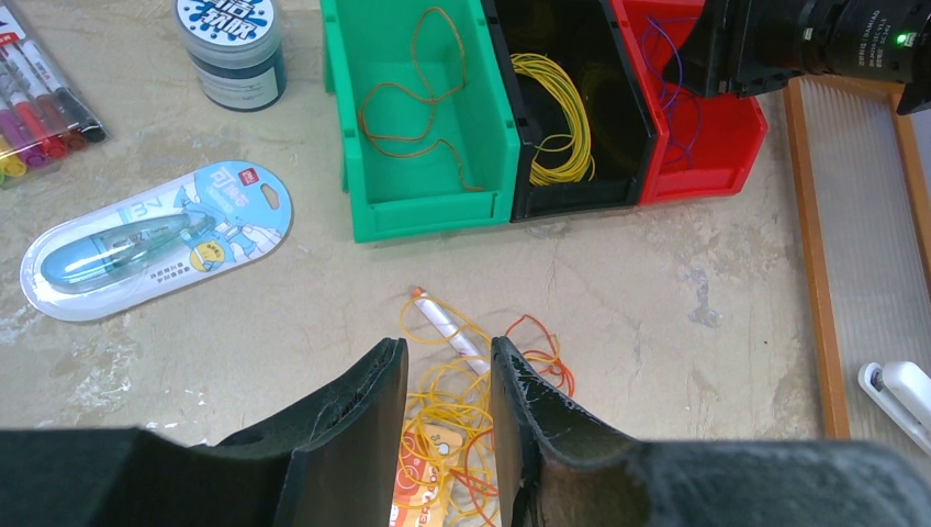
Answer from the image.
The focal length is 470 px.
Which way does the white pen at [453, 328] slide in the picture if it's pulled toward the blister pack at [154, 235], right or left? left
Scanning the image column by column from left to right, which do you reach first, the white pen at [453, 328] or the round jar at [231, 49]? the round jar
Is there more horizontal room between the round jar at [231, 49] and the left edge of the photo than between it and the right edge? no
